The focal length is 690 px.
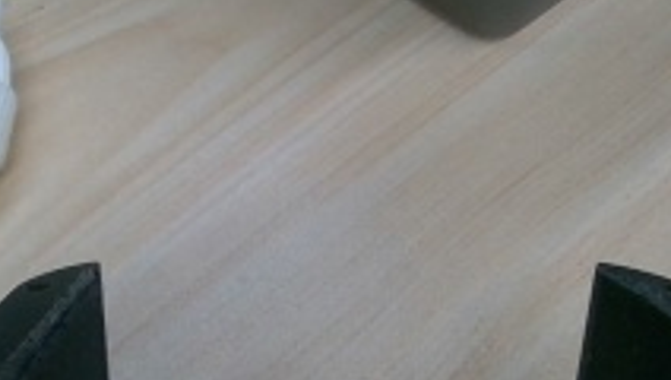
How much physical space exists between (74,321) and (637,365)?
0.07m

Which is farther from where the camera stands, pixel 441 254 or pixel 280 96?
pixel 280 96

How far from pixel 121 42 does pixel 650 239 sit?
130 millimetres

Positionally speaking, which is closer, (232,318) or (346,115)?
(232,318)

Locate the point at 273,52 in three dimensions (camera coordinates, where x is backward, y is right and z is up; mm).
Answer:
(-173, -16, 34)

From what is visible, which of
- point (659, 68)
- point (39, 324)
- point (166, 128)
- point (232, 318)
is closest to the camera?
point (39, 324)

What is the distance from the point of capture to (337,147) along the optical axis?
0.16 m

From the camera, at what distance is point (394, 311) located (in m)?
0.14

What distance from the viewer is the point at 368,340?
131 mm

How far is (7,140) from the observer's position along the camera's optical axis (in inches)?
5.56

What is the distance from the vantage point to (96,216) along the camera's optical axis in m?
0.14

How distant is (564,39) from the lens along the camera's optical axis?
0.18 m

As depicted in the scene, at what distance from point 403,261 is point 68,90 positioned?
88 mm

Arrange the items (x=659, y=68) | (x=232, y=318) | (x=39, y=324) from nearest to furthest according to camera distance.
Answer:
1. (x=39, y=324)
2. (x=232, y=318)
3. (x=659, y=68)

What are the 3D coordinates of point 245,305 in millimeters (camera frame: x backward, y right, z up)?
(-133, -18, -23)

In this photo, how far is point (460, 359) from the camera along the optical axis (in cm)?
13.1

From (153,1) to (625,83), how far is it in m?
0.12

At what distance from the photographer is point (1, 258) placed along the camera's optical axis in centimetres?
13.3

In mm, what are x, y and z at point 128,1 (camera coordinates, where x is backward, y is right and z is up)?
(-179, -54, 48)

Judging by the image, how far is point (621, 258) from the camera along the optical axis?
14.8cm

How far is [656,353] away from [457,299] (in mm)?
58

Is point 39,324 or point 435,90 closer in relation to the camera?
point 39,324
